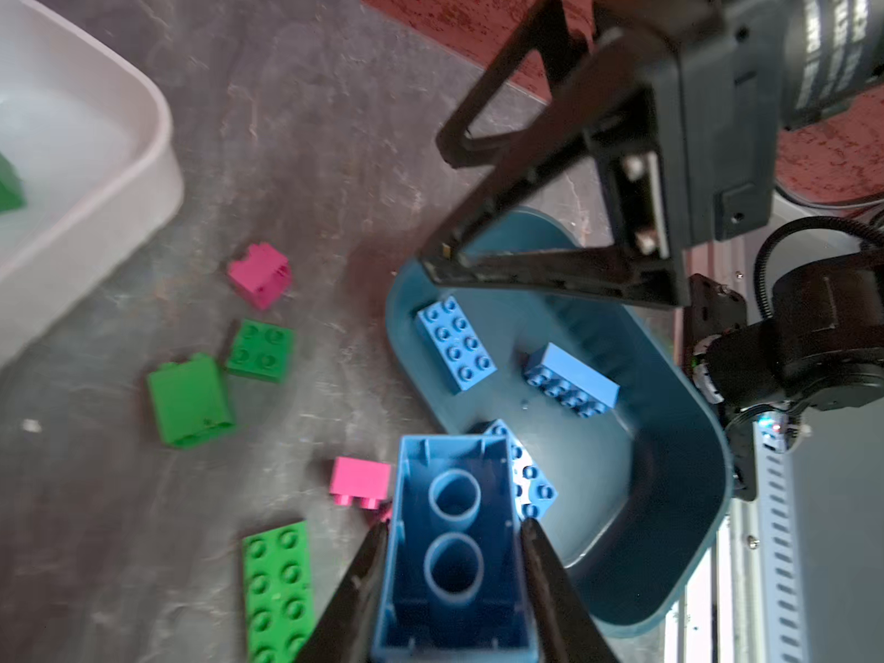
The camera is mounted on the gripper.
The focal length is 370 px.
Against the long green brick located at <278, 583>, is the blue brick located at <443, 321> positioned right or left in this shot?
right
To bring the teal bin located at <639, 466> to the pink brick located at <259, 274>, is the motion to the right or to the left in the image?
left
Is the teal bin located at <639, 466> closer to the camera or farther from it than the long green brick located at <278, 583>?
farther
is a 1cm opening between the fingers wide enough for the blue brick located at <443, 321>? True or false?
False.
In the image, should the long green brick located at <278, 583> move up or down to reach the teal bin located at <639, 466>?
up
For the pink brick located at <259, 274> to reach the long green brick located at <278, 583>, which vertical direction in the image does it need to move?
down
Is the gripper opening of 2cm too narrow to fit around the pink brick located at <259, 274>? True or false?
True.
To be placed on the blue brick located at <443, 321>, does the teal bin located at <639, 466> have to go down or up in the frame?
up
